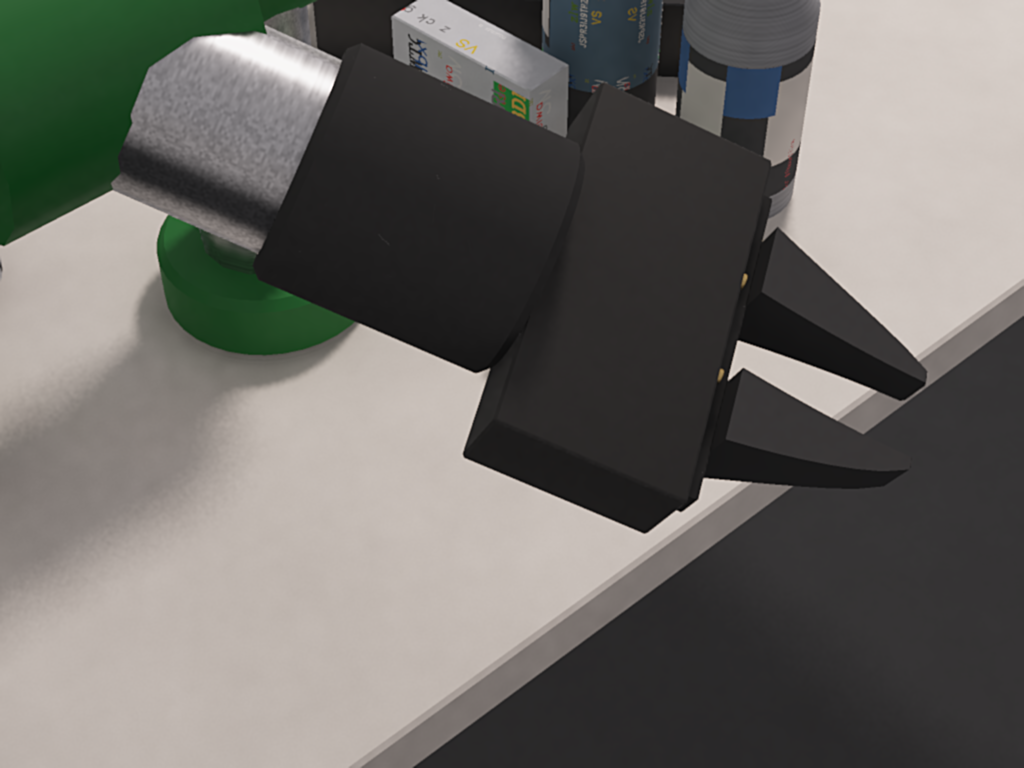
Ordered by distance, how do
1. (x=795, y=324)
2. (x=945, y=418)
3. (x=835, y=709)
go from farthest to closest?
1. (x=945, y=418)
2. (x=835, y=709)
3. (x=795, y=324)

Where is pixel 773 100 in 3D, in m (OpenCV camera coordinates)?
(0.123, -0.133, 0.832)

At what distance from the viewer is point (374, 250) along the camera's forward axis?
0.479 m

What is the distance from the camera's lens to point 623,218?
0.519 metres

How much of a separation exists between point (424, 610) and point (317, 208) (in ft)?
0.936

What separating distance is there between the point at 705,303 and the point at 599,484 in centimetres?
6.5

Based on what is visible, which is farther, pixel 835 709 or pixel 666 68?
pixel 835 709

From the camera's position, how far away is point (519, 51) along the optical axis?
0.864 metres

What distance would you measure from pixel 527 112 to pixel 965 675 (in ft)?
2.719

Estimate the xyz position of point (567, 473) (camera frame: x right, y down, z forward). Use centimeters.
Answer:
(1.5, 2.5, 49.2)

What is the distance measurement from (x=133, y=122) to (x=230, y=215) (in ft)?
0.119

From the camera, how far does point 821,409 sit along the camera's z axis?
2.623 ft

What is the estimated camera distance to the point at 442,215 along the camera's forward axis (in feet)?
1.566

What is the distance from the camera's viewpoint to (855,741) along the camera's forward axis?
144.6cm

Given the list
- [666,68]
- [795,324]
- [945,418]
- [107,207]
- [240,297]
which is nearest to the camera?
[795,324]

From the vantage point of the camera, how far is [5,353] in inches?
32.43

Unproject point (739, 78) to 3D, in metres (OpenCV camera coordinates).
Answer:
(0.105, -0.141, 0.822)

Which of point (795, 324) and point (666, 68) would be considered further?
point (666, 68)

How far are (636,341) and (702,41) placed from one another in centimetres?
35.3

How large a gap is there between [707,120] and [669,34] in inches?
4.71

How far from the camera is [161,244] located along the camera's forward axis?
82.6 cm

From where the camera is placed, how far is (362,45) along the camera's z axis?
1.630ft
